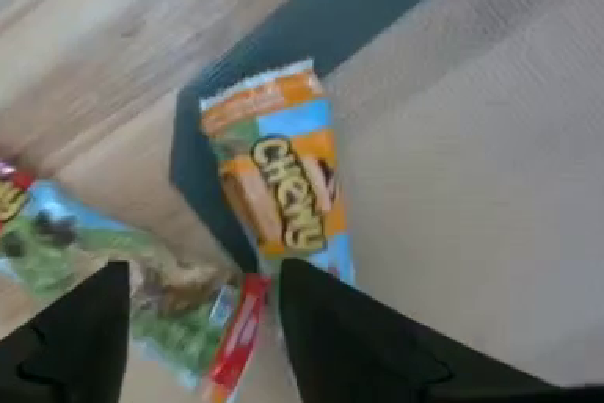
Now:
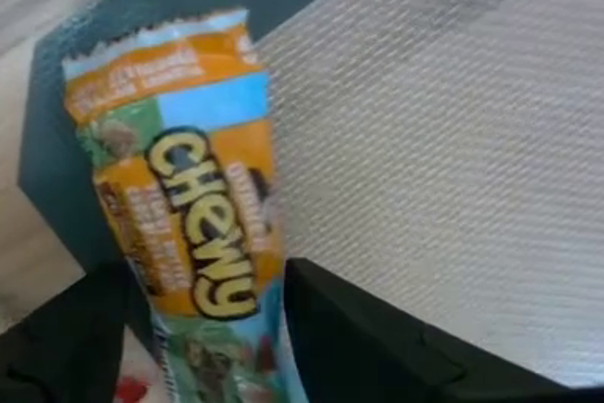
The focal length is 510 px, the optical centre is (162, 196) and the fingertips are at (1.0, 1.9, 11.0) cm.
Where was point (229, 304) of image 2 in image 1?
[306, 244]
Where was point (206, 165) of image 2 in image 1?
[288, 157]
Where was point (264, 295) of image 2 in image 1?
[329, 240]
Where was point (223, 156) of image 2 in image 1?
[300, 151]
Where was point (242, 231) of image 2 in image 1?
[313, 198]
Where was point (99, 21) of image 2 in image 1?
[220, 73]
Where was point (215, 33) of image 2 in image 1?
[293, 76]
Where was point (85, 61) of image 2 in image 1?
[212, 99]
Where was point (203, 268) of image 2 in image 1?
[289, 222]
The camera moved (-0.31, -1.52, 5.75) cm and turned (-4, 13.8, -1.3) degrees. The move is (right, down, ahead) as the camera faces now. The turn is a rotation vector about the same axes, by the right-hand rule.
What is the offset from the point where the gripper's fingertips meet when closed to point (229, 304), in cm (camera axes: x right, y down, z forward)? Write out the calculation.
Same point in image 1: (306, 244)
Lens distortion: small
Corrected for the turn = (306, 244) rotated by (4, -13.8, 1.3) degrees = (178, 209)
Shift in y = 209 - 304 = -95 px
Pixels from centre = 209 - 196 = 13 px
Depth = (focal length * move down - pixels from centre * move ahead) / shift = (510 * (-1.52) - 13 * 5.75) / (-95) = (-775.2 - 74.75) / (-95) = -849.95 / (-95) = 8.9 cm
Right of the camera = (x - centre x) * depth / focal length = (229 - 162) * 8.9 / 510 = 1.2 cm
Down from the camera = (y - centre y) * depth / focal length = (304 - 196) * 8.9 / 510 = 1.9 cm
Offset = (right, down, depth) - fingertips = (1.2, 1.9, 8.9) - (1.0, 1.9, 11.0) = (0.2, 0.0, -2.1) cm
Would the fingertips close on that exact spot? yes
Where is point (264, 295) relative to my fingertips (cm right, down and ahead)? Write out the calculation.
Same point in image 1: (329, 240)
Lens distortion: small
Corrected for the turn = (329, 240) rotated by (4, -13.8, 1.3) degrees = (200, 205)
Shift in y = 205 - 295 = -90 px
Pixels from centre = 205 - 196 = 9 px
Depth = (focal length * move down - pixels from centre * move ahead) / shift = (510 * (-1.52) - 9 * 5.75) / (-90) = (-775.2 - 51.75) / (-90) = -826.95 / (-90) = 9.2 cm
Right of the camera = (x - centre x) * depth / focal length = (264 - 162) * 9.2 / 510 = 1.8 cm
Down from the camera = (y - centre y) * depth / focal length = (295 - 196) * 9.2 / 510 = 1.8 cm
Offset = (right, down, depth) - fingertips = (1.8, 1.8, 9.2) - (1.0, 1.9, 11.0) = (0.8, -0.1, -1.8) cm
Would the fingertips close on that exact spot? yes
